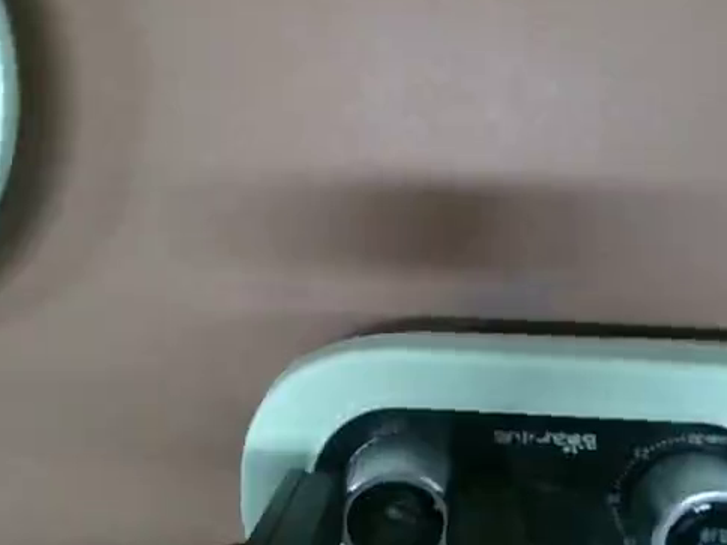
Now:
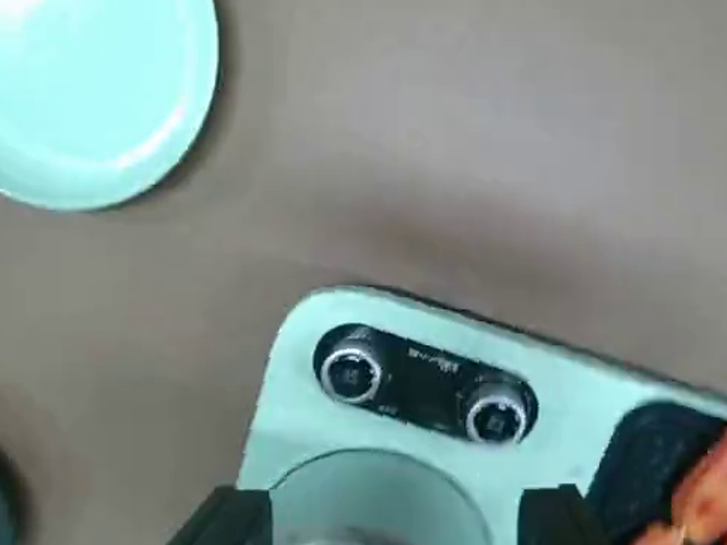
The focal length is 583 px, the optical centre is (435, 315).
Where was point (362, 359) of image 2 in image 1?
[407, 483]
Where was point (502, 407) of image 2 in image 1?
[712, 506]
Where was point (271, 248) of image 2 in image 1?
[211, 308]
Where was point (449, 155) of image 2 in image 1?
[463, 56]
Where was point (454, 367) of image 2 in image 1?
[587, 441]
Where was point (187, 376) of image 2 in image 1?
[148, 541]
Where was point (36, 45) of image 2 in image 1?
out of view
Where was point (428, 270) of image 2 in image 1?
[482, 271]
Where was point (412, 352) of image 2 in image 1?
[500, 435]
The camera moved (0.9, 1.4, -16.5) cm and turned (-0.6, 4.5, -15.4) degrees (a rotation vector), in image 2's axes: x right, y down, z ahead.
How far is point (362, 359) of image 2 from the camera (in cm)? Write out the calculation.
In image 1: (407, 483)
Lens distortion: small
Corrected for the turn = (407, 483) rotated by (0.6, -4.5, 15.4) degrees = (318, 458)
Parallax in y = 458 - 359 = 99 px
Pixels from centre = 458 - 315 = 143 px
Depth = (focal length * move down - pixels from centre * move ahead) / parallax = (583 * 1.4 - 143 * (-16.5)) / 99 = (816.2 - (-2359.5)) / 99 = 3175.7 / 99 = 32.1 cm
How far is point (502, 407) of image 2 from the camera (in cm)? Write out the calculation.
In image 1: (712, 506)
Lens distortion: small
Corrected for the turn = (712, 506) rotated by (0.6, -4.5, 15.4) degrees = (600, 552)
Parallax in y = 552 - 407 = 145 px
Pixels from centre = 552 - 315 = 237 px
Depth = (focal length * move down - pixels from centre * move ahead) / parallax = (583 * 1.4 - 237 * (-16.5)) / 145 = (816.2 - (-3910.5)) / 145 = 4726.7 / 145 = 32.6 cm
